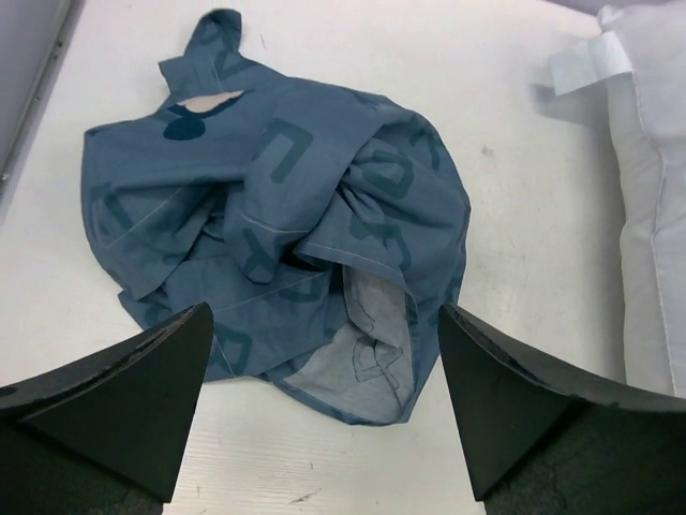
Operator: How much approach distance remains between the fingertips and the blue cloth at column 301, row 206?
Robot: 4.8 in
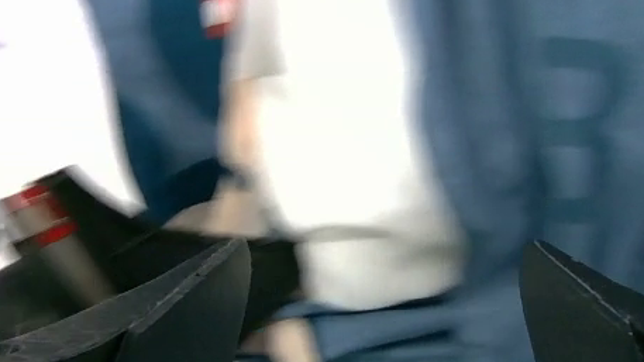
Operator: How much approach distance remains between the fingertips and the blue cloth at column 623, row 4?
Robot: 2.1 in
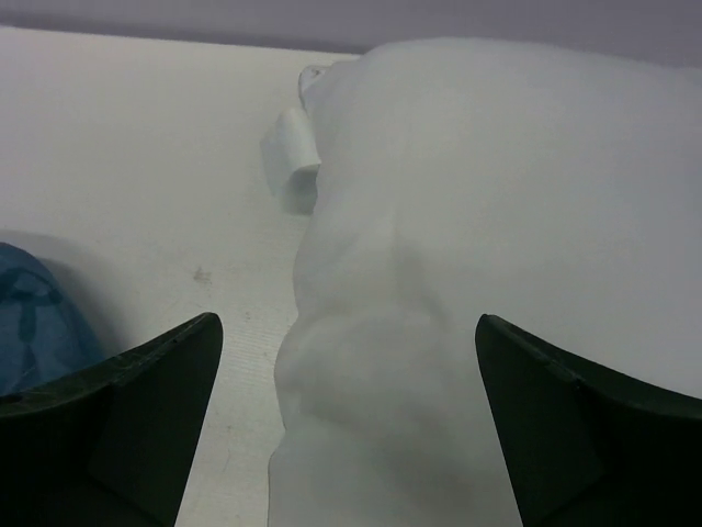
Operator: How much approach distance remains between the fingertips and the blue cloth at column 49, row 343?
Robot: 2.9 in
